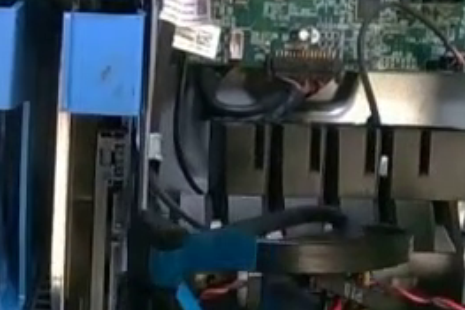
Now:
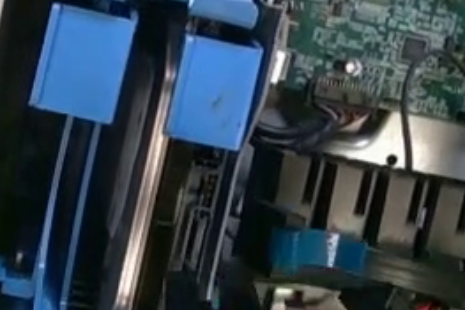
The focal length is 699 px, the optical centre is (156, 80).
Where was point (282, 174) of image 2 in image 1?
[228, 143]
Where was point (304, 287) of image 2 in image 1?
hidden
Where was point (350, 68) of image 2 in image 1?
[305, 35]
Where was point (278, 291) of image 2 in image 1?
hidden
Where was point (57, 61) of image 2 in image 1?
out of view
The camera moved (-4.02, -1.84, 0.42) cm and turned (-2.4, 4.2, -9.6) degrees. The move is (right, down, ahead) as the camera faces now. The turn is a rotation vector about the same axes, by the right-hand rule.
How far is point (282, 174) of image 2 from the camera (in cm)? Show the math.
Match in image 1: (228, 143)
Lens distortion: small
Corrected for the turn = (228, 143) rotated by (2.4, -4.2, 9.6) degrees = (168, 120)
Parallax in x = 168 − 282 = -114 px
Pixels from centre = 168 − 156 = 12 px
Depth = (focal length × move right − pixels from centre × move ahead) ÷ parallax = (699 × (-4.02) − 12 × 0.42) ÷ (-114) = (-2809.98 − 5.04) ÷ (-114) = -2815.02 ÷ (-114) = 24.7 cm
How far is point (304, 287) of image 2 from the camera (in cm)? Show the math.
Match in image 1: hidden, so can't triangulate
Depth ≈ 25.2 cm
